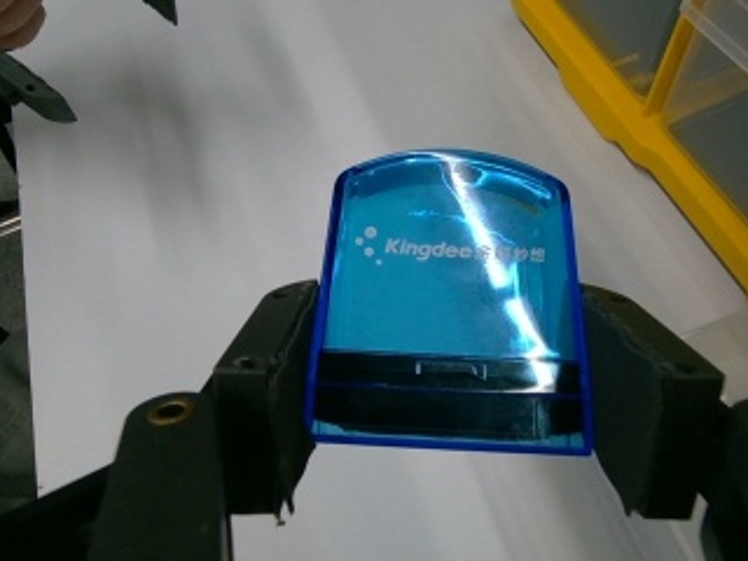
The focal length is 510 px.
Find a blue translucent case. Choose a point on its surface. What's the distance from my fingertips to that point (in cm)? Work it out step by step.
Where the fingertips would meet: pixel (432, 310), depth ~ 11.2 cm
Blue translucent case: pixel (449, 368), depth ~ 8.1 cm
Forward = object depth - fingertip depth = 8.1 - 11.2 = -3.1 cm
Right of the fingertips ~ 0.0 cm
Down from the fingertips ~ 0.7 cm
Total distance = sqrt(forward**2 + right**2 + down**2) = sqrt((-3.1)**2 + 0.0**2 + 0.7**2) = 3.2 cm
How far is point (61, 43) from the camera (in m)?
0.408
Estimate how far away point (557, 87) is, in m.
0.309
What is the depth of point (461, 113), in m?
0.312
